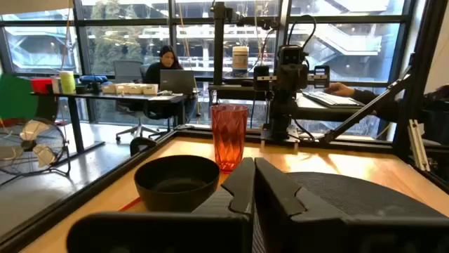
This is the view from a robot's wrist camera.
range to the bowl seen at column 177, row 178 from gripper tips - 16.1 in.
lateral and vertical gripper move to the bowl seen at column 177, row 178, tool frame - Left 4.7 in, then down 8.4 in.
